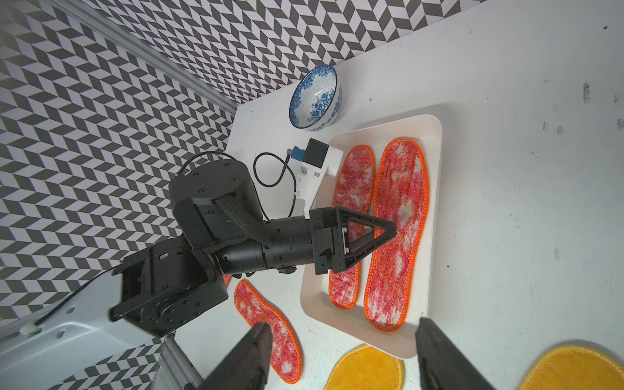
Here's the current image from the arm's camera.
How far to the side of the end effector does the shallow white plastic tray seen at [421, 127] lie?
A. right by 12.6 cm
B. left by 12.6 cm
A. right by 12.6 cm
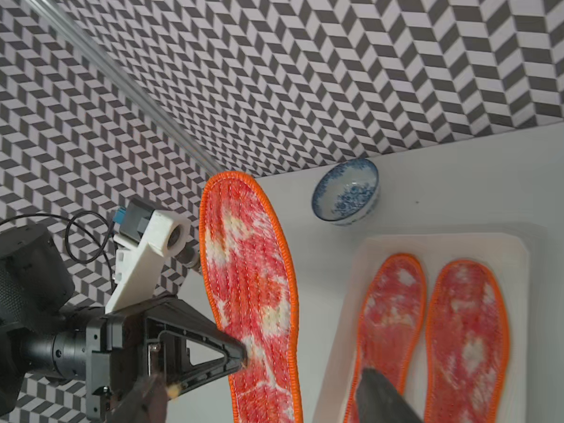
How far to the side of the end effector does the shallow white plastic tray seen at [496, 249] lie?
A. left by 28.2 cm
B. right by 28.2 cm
B. right by 28.2 cm
